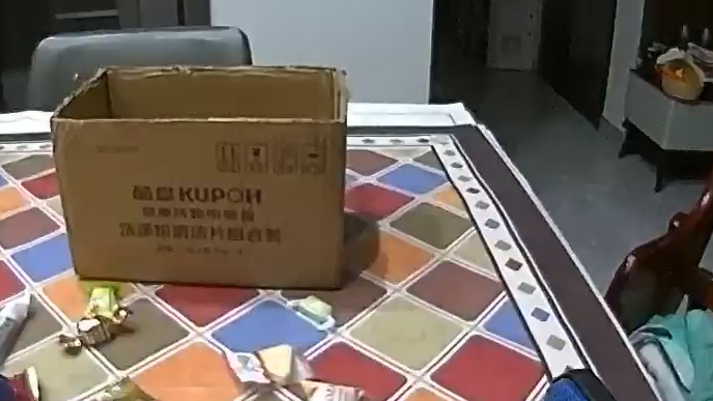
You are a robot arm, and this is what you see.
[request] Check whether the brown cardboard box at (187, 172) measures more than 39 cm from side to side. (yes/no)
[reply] no
